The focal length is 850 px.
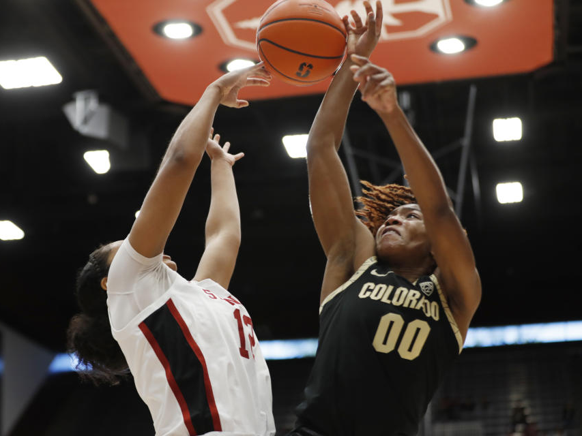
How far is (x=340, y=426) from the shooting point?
2432 mm

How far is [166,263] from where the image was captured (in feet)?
9.86

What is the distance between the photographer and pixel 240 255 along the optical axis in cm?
1339

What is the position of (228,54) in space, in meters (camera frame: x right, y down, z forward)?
(-0.52, -1.38, 7.16)

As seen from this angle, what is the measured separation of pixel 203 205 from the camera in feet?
37.4

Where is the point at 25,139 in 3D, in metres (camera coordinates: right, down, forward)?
(-3.39, -1.01, 10.89)

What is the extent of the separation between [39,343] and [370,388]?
1401 cm

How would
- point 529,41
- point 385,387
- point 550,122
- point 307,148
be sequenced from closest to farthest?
point 385,387
point 307,148
point 529,41
point 550,122

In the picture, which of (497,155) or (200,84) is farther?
(497,155)

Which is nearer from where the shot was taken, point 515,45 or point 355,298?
point 355,298

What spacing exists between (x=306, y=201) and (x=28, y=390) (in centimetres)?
658

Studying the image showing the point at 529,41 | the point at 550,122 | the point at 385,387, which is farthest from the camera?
the point at 550,122

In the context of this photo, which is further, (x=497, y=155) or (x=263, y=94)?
(x=497, y=155)

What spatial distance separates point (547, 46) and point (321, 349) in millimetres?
5318

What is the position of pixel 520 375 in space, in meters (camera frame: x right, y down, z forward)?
(3.78, 2.59, 13.91)

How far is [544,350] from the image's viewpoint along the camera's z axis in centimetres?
1421

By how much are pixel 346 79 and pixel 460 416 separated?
11.1m

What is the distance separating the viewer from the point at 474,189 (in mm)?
10161

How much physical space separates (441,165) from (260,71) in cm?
726

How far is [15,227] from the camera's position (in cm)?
1126

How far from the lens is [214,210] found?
3446mm

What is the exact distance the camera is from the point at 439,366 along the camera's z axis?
255 cm

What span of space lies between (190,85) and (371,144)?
2.65 meters
